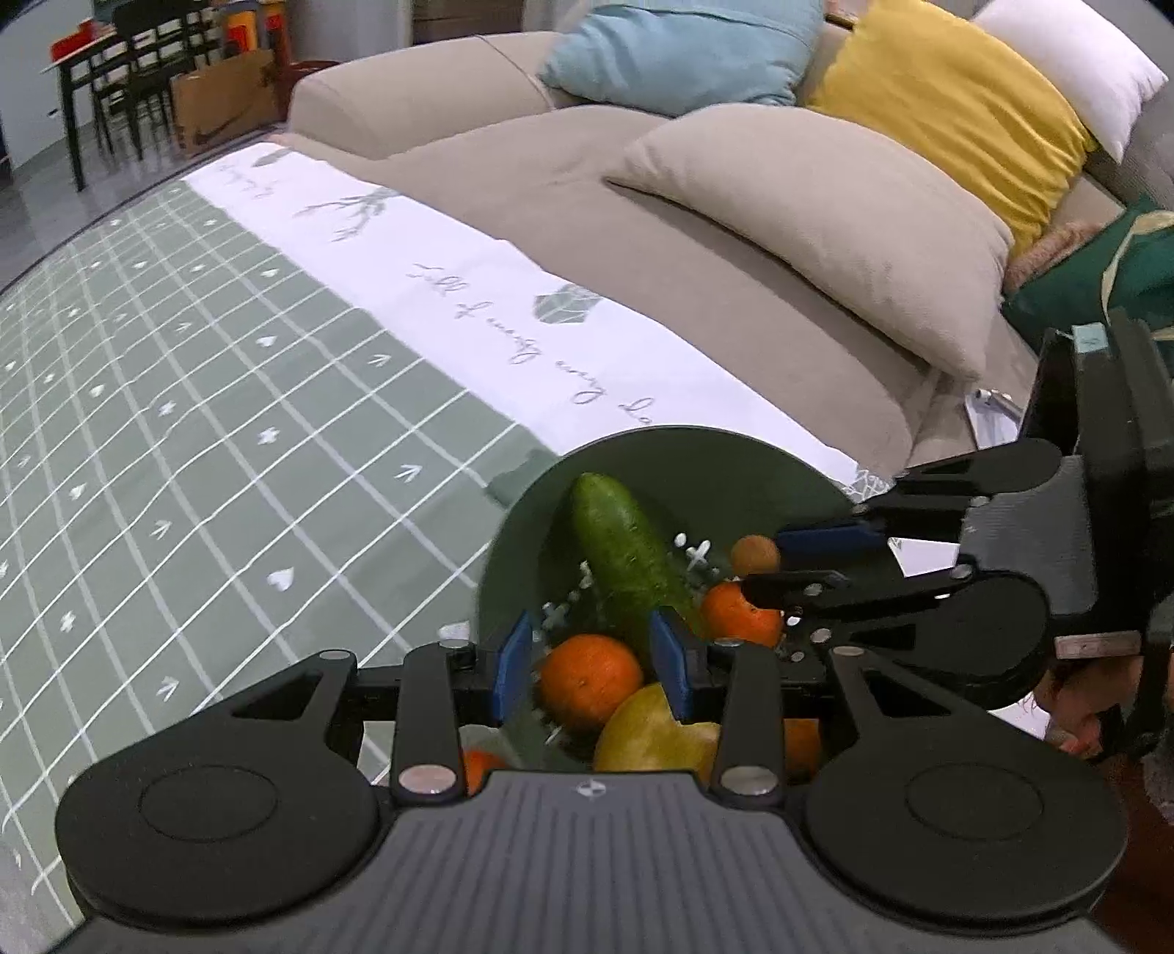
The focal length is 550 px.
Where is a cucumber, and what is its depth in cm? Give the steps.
Location: (633, 571)
Edges: (595, 582), (668, 549)
Apparent span = √((668 − 595)² + (582 − 549)²) = 80 px
Physical span ≈ 3.6 cm
Distance = focal length × physical span ÷ apparent span = 550 × 3.6 ÷ 80 = 24.8 cm
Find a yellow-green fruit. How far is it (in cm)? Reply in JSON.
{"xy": [642, 737], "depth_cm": 18.0}
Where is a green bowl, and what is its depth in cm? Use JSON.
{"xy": [706, 485], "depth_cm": 28.1}
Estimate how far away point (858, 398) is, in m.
0.43
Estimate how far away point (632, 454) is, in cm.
26.0
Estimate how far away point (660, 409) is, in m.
0.38
